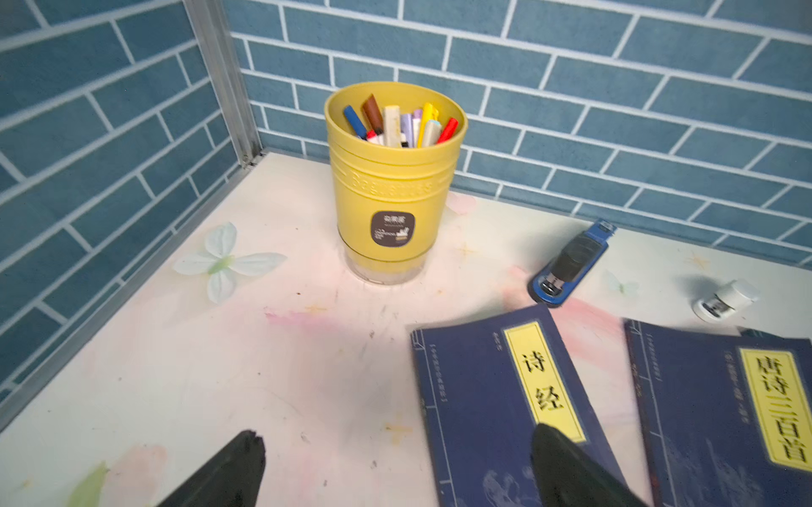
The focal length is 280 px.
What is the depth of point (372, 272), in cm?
30.2
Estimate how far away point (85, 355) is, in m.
0.25
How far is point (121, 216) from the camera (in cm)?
33.2
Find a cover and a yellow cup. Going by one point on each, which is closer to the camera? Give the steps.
Cover: pixel (497, 377), depth ~ 24.9 cm
Yellow cup: pixel (390, 183), depth ~ 21.6 cm
Depths: 21.6 < 24.9
Answer: yellow cup
